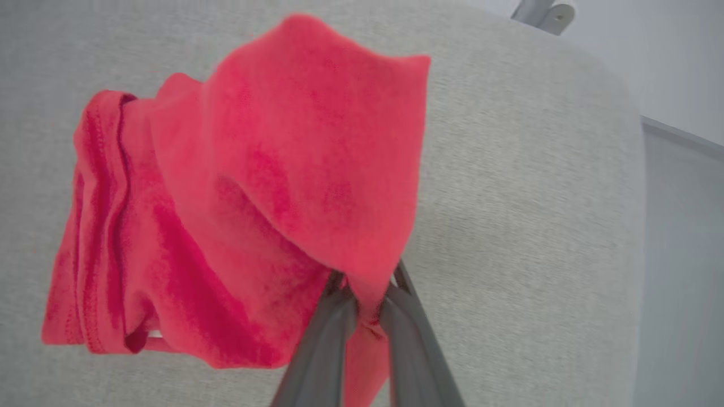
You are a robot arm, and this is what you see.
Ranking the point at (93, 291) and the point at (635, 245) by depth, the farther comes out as the point at (635, 245).
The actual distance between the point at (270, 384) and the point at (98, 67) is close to 0.27 metres.
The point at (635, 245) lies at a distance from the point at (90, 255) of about 0.38 metres.
